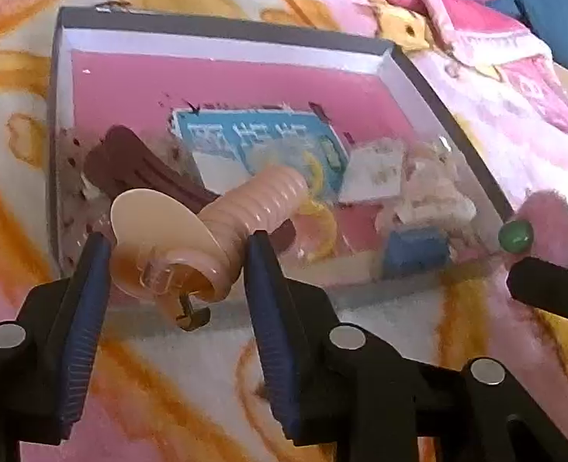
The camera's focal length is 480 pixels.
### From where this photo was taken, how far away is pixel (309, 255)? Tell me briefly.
27.6 centimeters or so.

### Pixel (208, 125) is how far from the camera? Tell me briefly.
Its depth is about 31.3 centimeters.

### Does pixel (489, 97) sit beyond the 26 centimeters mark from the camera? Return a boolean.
true

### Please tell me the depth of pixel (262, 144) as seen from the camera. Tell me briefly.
The camera is 31.2 centimeters from pixel (262, 144).

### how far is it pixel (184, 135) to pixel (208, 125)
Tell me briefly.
Straight line: 2.2 centimeters.

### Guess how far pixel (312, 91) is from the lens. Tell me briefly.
Estimated at 38.5 centimeters.

